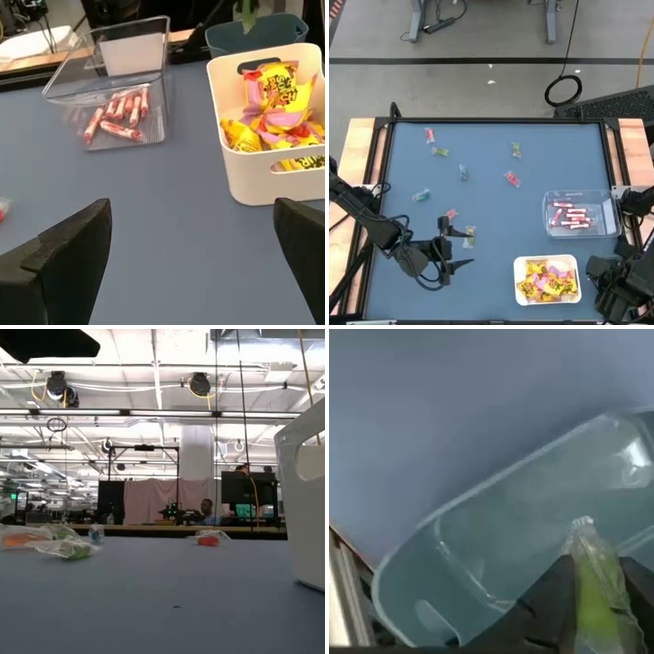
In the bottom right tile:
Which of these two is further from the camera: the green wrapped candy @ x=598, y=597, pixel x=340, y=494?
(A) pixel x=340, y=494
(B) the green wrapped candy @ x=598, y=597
A
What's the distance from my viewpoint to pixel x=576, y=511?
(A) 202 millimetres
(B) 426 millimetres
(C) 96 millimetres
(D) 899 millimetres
A
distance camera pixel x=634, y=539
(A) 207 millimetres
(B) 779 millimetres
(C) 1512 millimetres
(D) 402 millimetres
A
